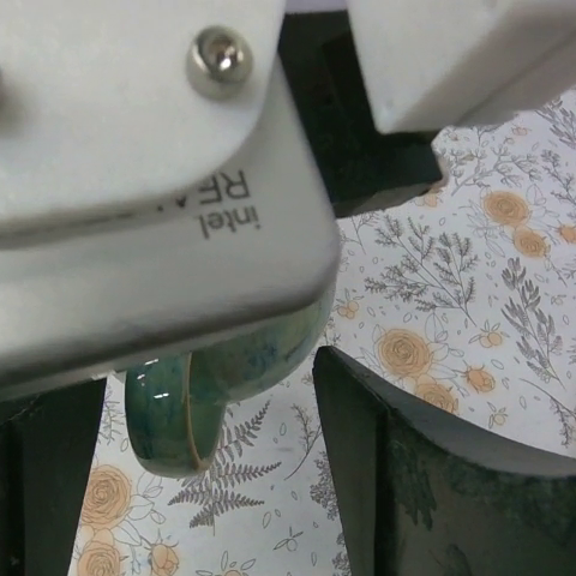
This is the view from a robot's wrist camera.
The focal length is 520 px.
For the quickest grab of the mug at (x=183, y=387), should the gripper parked at the right or left edge of the picture be used?
=> Left
Would turning the camera right swing it toward or away from the mug at (x=183, y=387)?
=> Away from
